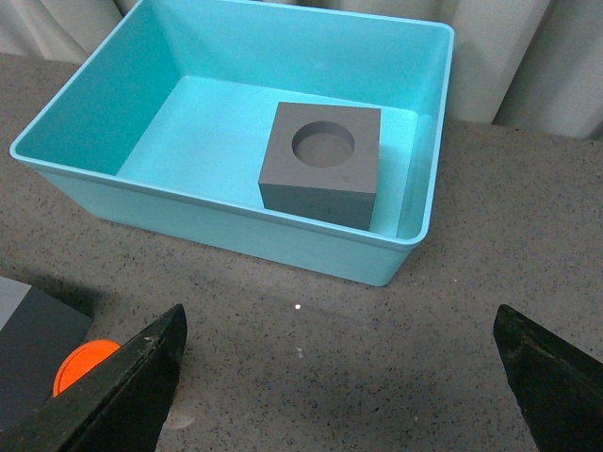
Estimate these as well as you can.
What's the distance to the box seen at 236,227 from the camera position? -> approx. 289 millimetres
Quick one: the surface at 281,364 nearer the lens than the orange cylinder seen at 80,362? -> no
Distance of the surface at 574,289 relative to the orange cylinder seen at 80,362? -> approx. 378 millimetres
The surface at 55,403 or the surface at 417,77, farther from camera? -> the surface at 417,77
Is the separation between the surface at 117,92 and the camera under 300 millimetres? -> no
How long would a straight line from the surface at 55,403 to the box seen at 236,227 be? -> approx. 227 millimetres
